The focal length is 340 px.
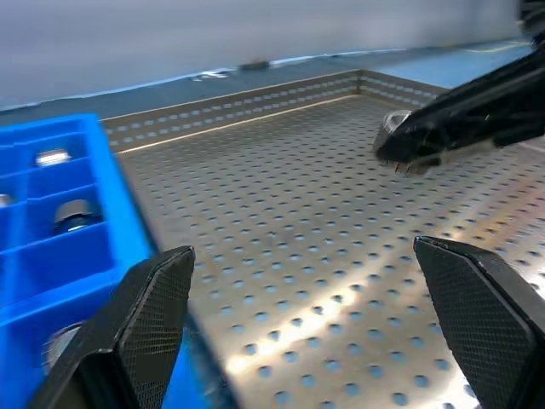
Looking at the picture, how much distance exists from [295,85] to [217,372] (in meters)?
0.443

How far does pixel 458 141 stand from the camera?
6.93 inches

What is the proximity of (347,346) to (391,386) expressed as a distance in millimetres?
28

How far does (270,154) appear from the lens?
393 mm

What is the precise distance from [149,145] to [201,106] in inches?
3.41

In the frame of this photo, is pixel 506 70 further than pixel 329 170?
No

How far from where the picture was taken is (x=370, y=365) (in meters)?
0.173

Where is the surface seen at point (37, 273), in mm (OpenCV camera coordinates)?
(-138, 37, 198)

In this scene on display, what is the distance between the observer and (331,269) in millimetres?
231

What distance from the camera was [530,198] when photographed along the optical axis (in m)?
0.285

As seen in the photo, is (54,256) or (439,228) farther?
(439,228)

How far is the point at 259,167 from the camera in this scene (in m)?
0.366

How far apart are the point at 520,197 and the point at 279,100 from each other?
1.107 feet

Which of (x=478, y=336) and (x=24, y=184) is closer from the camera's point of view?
(x=478, y=336)

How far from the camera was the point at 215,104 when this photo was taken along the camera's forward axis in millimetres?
460

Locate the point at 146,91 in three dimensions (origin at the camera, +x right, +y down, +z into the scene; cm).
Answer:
(-24.0, -23.2, 65.1)

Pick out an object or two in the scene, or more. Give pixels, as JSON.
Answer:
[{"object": "roller", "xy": [394, 124]}]

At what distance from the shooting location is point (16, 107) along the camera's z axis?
0.592m
